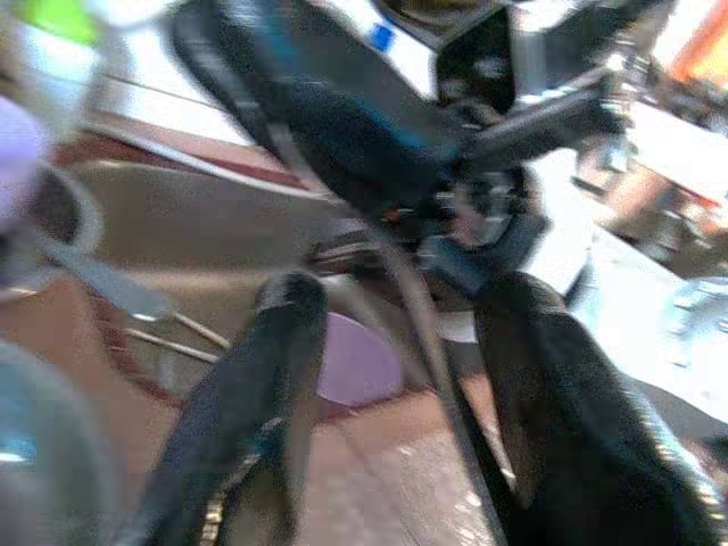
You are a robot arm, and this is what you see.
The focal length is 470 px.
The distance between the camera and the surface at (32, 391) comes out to 16.3 cm.
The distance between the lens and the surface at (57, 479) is 15.8 cm.
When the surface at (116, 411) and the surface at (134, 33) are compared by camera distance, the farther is the surface at (134, 33).
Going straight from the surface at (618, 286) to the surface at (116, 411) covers 21.8 cm.
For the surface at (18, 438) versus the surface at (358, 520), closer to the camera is the surface at (18, 438).
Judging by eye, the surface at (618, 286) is 17.8 cm from the camera.
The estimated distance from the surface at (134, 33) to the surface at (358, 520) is 47.1 cm.
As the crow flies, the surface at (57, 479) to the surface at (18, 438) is 2.0 cm.
